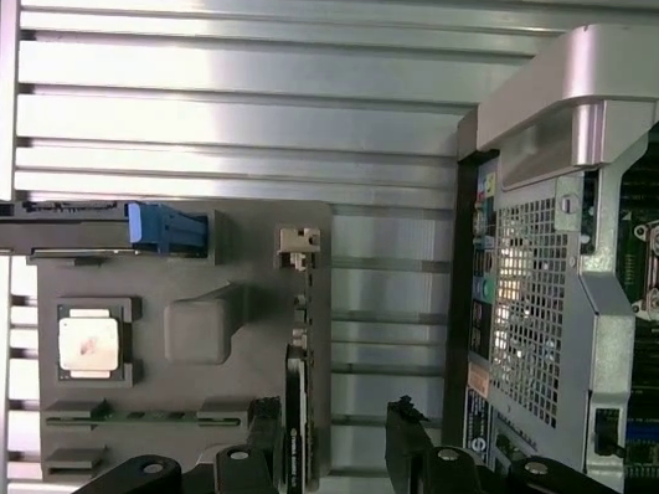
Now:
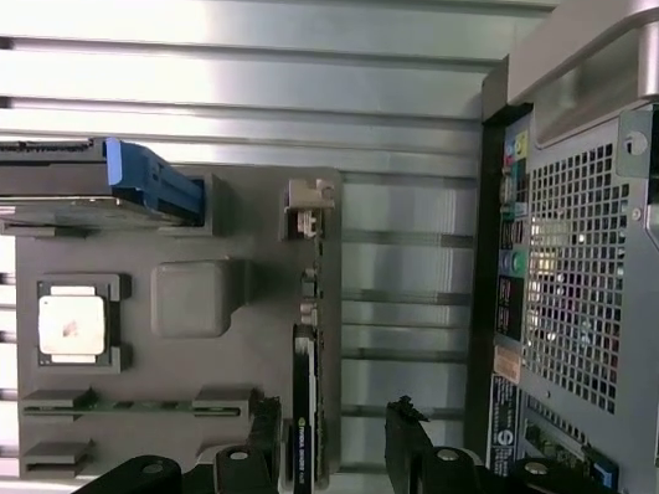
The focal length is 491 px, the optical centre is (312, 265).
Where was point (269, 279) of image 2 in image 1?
[266, 302]
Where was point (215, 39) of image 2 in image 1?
[216, 84]
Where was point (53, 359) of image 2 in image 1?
[72, 374]
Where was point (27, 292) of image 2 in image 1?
[49, 314]
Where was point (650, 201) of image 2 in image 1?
[583, 252]
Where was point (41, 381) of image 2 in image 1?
[61, 394]
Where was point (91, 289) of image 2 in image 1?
[106, 312]
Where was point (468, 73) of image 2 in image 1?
[446, 115]
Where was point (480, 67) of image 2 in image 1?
[458, 109]
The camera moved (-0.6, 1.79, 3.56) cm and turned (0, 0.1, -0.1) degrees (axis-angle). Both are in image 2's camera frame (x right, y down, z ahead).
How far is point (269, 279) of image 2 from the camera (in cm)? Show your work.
Match in image 1: (266, 302)
Lens distortion: small
With the camera's turn undone = (266, 302) rotated by (0, -0.1, 0.1) degrees = (265, 302)
Parallax in y = 302 - 279 = 23 px
Pixels from centre = 302 - 265 = 37 px
Depth = (focal length * move down - pixels from centre * move ahead) / parallax = (491 * 1.79 - 37 * 3.56) / 23 = (878.89 - 131.72) / 23 = 747.17 / 23 = 32.5 cm
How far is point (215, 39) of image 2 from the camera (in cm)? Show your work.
Match in image 1: (216, 84)
Lens distortion: small
With the camera's turn undone = (216, 84) rotated by (0, -0.1, 0.1) degrees = (215, 84)
Parallax in y = 84 - 39 = 45 px
Pixels from centre = 84 - 265 = -181 px
Depth = (focal length * move down - pixels from centre * move ahead) / parallax = (491 * 1.79 - (-181) * 3.56) / 45 = (878.89 - (-644.36)) / 45 = 1523.25 / 45 = 33.9 cm
